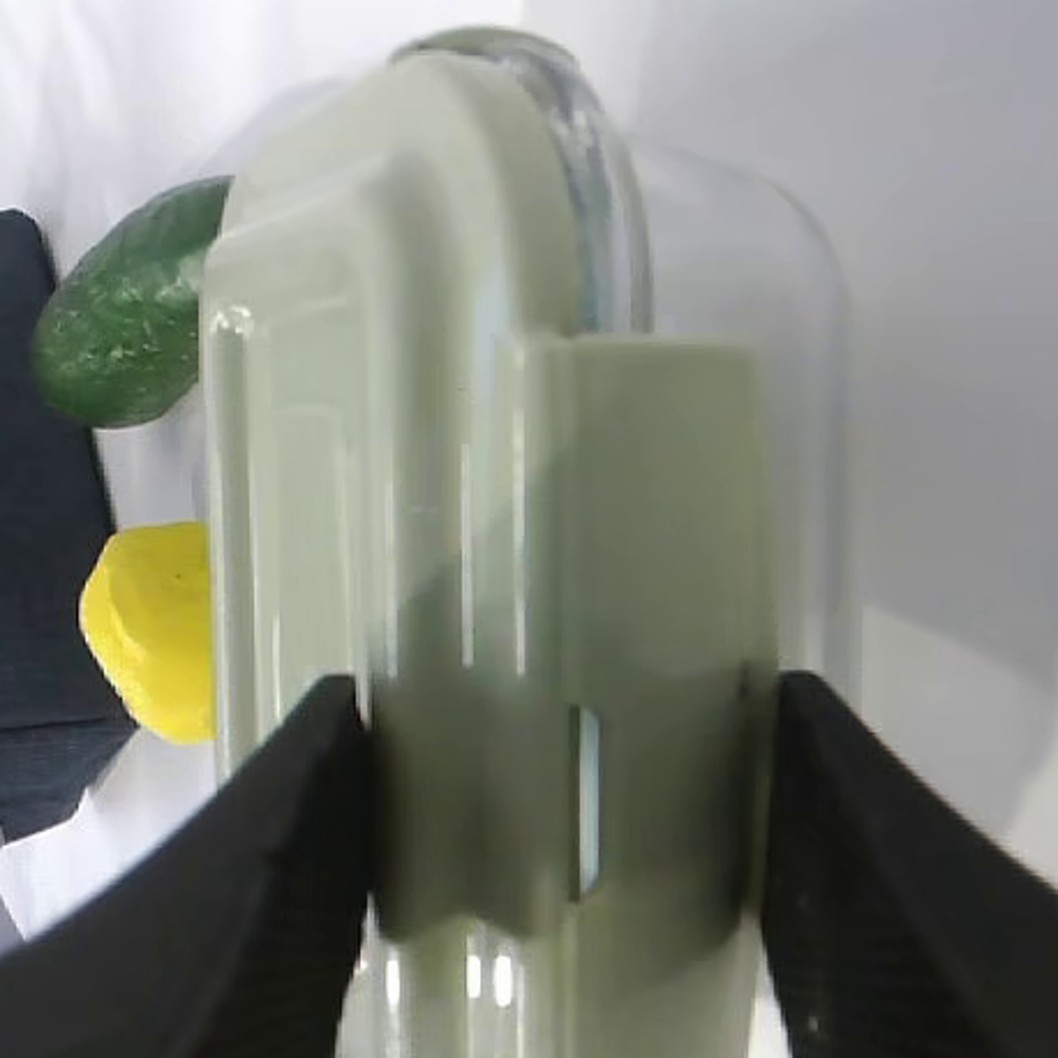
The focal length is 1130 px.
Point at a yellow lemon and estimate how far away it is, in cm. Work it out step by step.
Pixel: (144, 599)
Endpoints: (141, 527), (150, 728)
Apparent size = √((150 - 141)² + (728 - 527)²) = 201 px
Physical size ≈ 5.4 cm
Distance from the camera = focal length × physical size / apparent size = 1130 × 5.4 / 201 = 30.4 cm
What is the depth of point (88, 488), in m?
0.43
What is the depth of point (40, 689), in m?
0.39
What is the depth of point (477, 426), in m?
0.10
